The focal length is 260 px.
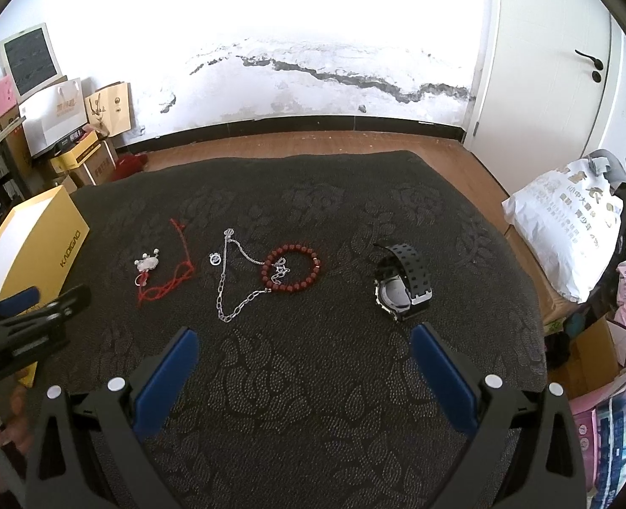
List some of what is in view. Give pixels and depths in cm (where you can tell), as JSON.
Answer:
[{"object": "red bead bracelet", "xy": [292, 268]}, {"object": "white printed bag", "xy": [567, 232]}, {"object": "red cord", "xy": [173, 285]}, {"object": "dark patterned cloth", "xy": [305, 380], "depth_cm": 21.3}, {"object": "black watch", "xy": [404, 281], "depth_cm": 21.9}, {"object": "white door", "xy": [558, 63]}]

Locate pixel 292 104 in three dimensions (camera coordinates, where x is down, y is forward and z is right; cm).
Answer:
(-90.5, 137.6, -11.6)

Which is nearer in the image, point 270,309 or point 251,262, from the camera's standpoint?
point 270,309

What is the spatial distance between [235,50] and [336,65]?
58.3cm

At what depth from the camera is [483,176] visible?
4.168ft

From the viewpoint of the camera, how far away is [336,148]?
1373 mm

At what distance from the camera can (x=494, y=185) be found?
3.993 feet

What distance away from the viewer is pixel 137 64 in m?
0.971

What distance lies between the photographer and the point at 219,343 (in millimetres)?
235

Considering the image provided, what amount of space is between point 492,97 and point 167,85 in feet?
6.481

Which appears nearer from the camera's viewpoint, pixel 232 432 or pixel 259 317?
pixel 232 432

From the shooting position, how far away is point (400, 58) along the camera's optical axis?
1143 mm

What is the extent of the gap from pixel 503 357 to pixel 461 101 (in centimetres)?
178.6

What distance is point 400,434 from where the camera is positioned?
0.580 ft

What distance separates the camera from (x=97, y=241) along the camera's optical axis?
324mm

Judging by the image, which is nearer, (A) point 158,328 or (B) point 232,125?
(A) point 158,328

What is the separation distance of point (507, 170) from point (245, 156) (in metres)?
1.508

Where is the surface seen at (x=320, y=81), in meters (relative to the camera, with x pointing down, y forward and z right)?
(-1.011, 1.272, 0.050)
